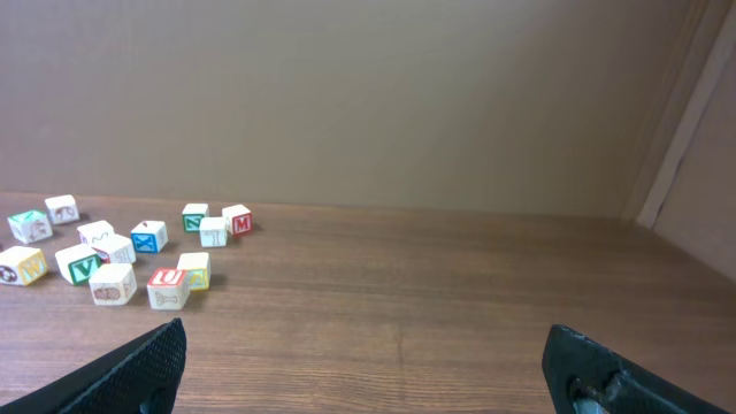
tool tip to the pale wooden cube at (x=113, y=286) along axis: 9.0 inches
required lateral move for the pale wooden cube at (x=113, y=286): left
